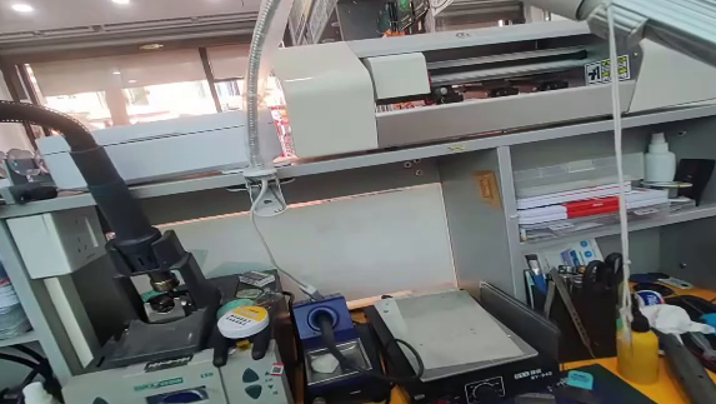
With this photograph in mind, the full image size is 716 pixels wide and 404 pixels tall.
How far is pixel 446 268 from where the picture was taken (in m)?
0.681

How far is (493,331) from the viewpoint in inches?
18.85

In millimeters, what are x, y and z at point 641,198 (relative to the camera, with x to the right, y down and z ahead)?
(348, -7, 506)

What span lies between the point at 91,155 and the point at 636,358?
0.586 meters

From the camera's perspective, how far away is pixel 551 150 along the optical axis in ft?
1.726

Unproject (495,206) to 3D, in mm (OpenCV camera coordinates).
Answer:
(166, 5, 491)

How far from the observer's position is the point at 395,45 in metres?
0.414

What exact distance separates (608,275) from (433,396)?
250mm

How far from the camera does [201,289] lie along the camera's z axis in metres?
0.429

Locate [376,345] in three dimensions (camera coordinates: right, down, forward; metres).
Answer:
(0.021, 0.230, 0.501)

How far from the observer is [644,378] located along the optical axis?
434 millimetres

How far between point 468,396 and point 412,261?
0.286m

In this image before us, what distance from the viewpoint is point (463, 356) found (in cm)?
44.3

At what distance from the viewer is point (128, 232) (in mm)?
376

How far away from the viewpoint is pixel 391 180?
2.057 ft

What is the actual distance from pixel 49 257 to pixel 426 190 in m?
0.493

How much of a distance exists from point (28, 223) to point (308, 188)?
344 mm
